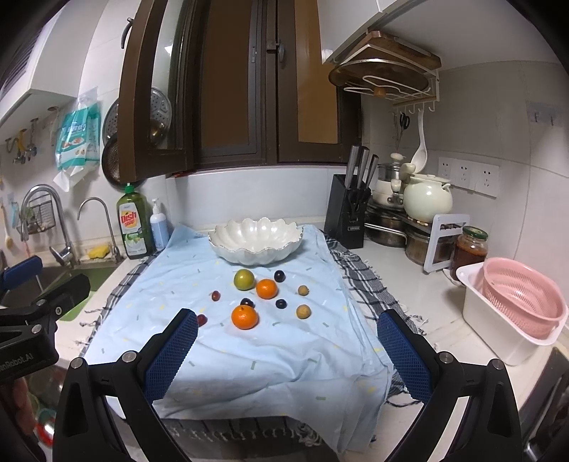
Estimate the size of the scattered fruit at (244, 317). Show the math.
Actual size ≈ 4.7 cm
Edges: (236, 307), (252, 328)
Apparent size = sqrt((252 - 236)^2 + (328 - 307)^2) = 26 px
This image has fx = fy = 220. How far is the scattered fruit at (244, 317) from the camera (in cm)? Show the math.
Distance from the camera = focal length * actual size / apparent size = 220 * 4.7 / 26 = 39.8 cm
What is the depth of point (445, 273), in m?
0.518
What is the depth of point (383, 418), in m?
0.196
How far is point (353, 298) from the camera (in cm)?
43.5
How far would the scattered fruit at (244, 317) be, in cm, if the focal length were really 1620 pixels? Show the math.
Distance from the camera = focal length * actual size / apparent size = 1620 * 4.7 / 26 = 292.8 cm
